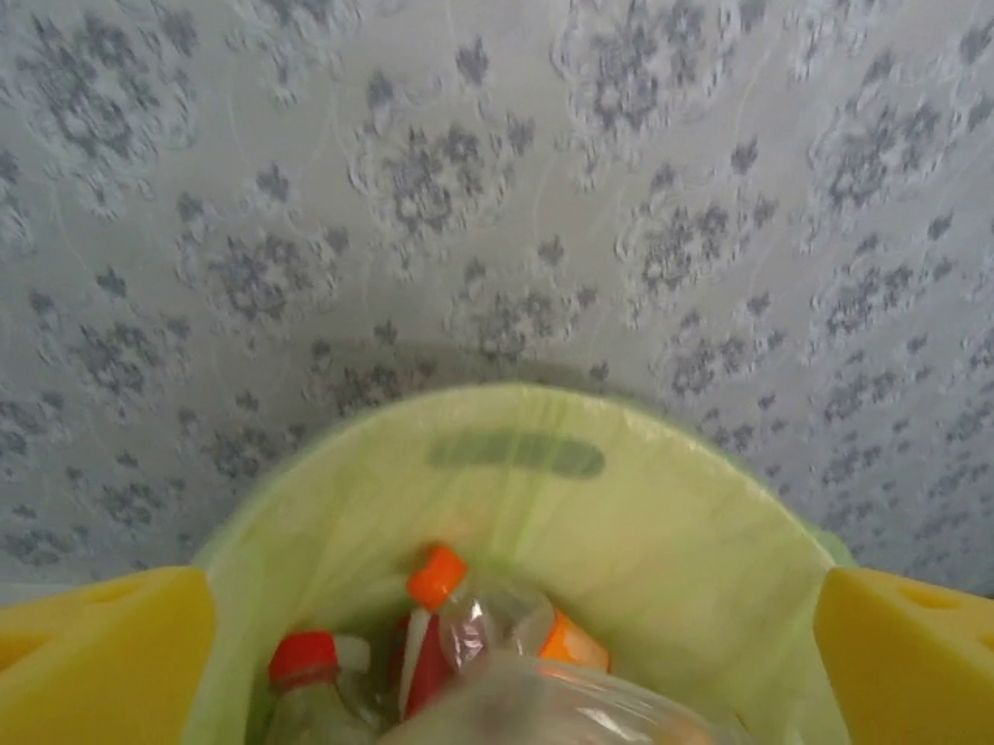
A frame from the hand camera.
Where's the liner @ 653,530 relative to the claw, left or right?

right

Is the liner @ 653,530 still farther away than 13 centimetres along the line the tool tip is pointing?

yes

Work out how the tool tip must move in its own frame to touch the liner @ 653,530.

7.0 centimetres to the right / 12.8 centimetres down / 17.0 centimetres forward

